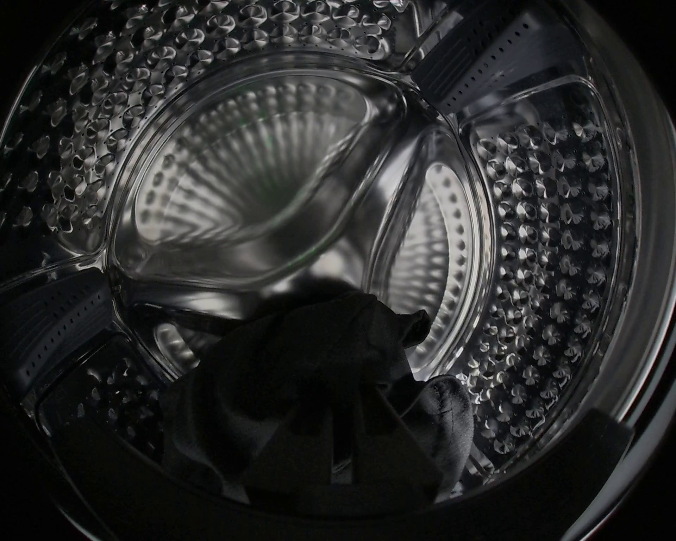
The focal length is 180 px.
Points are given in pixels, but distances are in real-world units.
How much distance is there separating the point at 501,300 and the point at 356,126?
0.920ft

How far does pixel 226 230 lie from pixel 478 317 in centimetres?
33.5

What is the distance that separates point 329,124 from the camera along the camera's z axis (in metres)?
0.155

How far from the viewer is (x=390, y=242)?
17.6cm

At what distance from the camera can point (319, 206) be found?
157 mm

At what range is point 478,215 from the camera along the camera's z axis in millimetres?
211

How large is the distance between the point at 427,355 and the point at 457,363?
0.052 m

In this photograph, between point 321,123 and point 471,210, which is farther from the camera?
point 471,210

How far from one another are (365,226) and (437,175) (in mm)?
123

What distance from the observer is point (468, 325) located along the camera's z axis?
23.6 cm

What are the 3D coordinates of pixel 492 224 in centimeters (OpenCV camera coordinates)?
(21.1, -6.2, 19.8)

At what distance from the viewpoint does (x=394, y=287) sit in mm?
186

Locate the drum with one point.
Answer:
(550,233)

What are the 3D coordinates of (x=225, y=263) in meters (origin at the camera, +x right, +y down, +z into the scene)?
(-0.099, -0.006, 0.149)

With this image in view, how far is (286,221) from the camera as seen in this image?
0.153 metres

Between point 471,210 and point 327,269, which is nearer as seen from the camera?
point 327,269

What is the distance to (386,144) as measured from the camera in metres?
0.161
